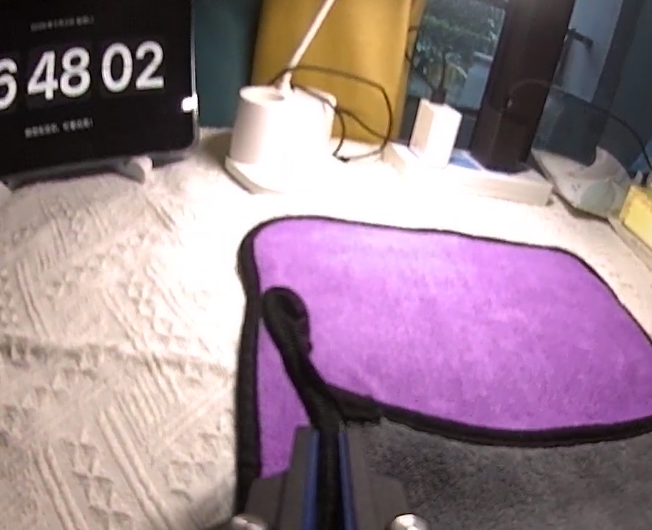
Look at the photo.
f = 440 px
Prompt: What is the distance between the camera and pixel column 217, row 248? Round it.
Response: approx. 27 centimeters

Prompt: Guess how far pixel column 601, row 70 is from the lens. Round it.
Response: approx. 180 centimeters

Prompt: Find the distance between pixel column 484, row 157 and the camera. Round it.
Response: approx. 44 centimeters

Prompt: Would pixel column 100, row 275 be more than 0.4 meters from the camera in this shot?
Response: no

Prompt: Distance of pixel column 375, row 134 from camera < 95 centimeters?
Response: yes

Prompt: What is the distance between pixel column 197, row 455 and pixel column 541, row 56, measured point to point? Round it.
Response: approx. 63 centimeters

